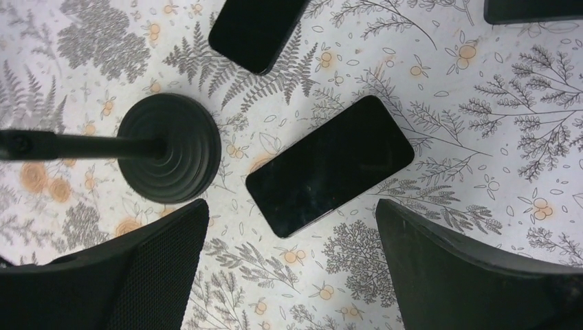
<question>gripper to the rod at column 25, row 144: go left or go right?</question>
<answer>left</answer>
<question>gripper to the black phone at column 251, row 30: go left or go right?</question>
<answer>left</answer>
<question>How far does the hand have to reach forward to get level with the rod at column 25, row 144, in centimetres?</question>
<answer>3.5 cm</answer>
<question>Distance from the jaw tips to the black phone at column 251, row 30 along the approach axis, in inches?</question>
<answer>7.6 in</answer>
